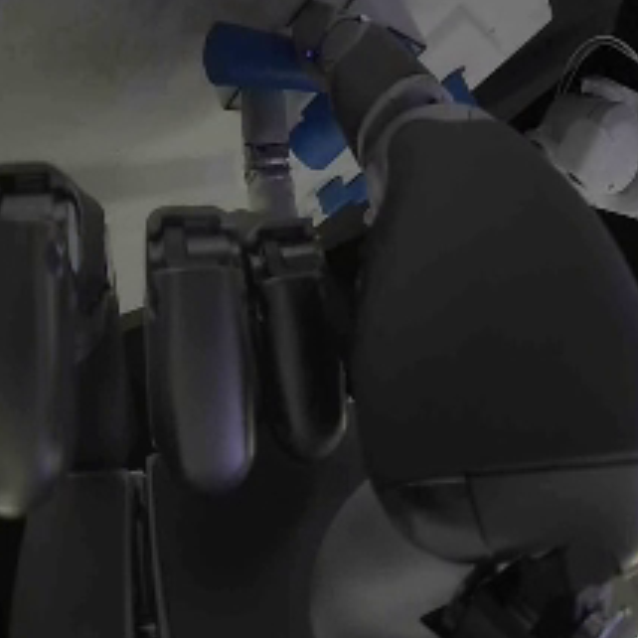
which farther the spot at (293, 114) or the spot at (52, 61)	spot at (293, 114)
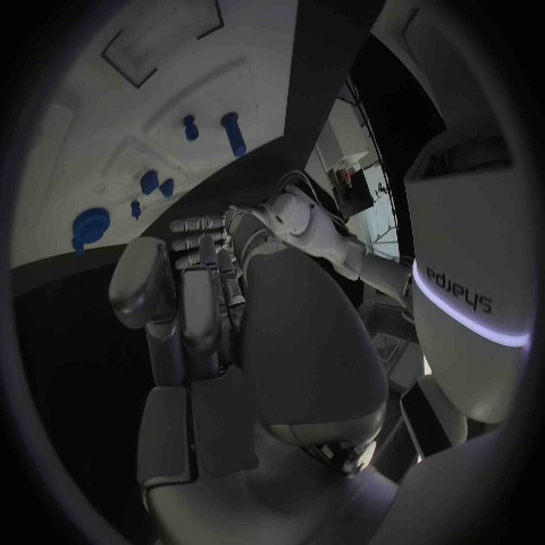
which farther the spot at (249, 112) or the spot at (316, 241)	spot at (316, 241)
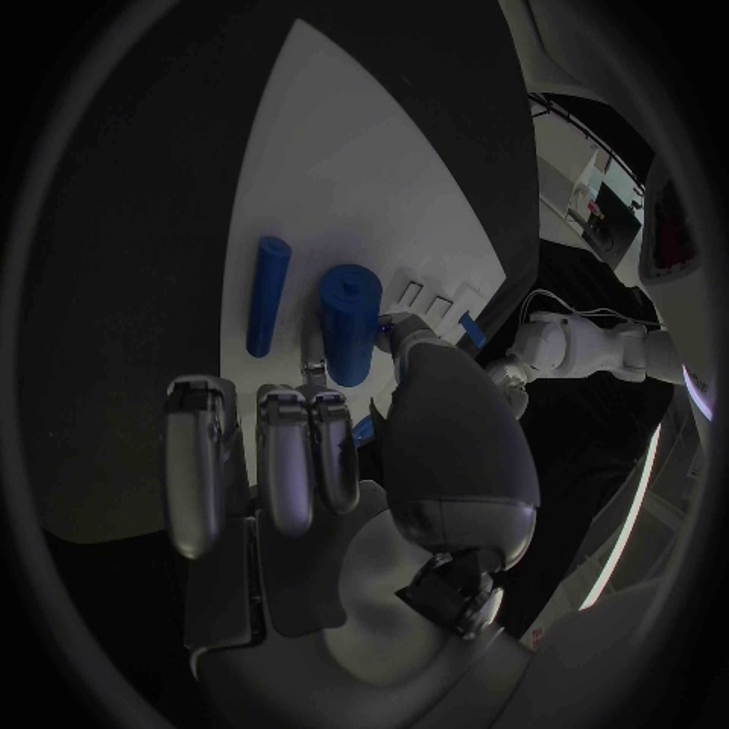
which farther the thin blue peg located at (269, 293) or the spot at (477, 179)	spot at (477, 179)
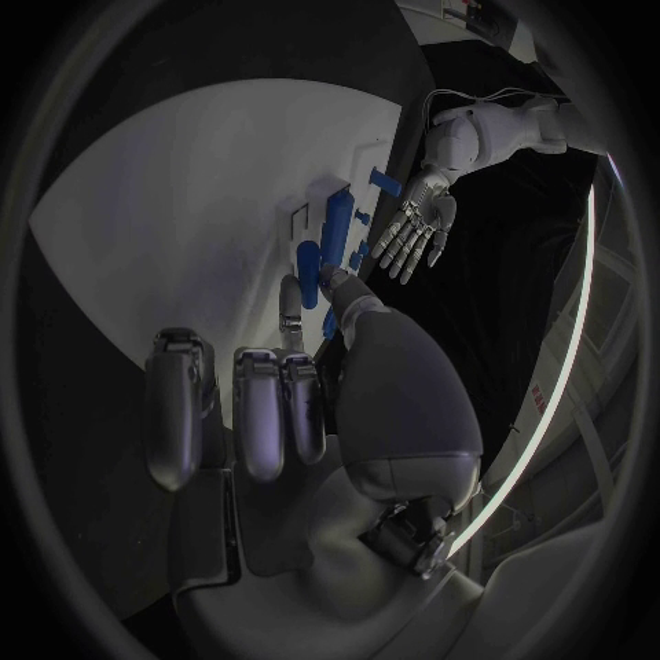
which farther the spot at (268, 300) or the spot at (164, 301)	spot at (268, 300)
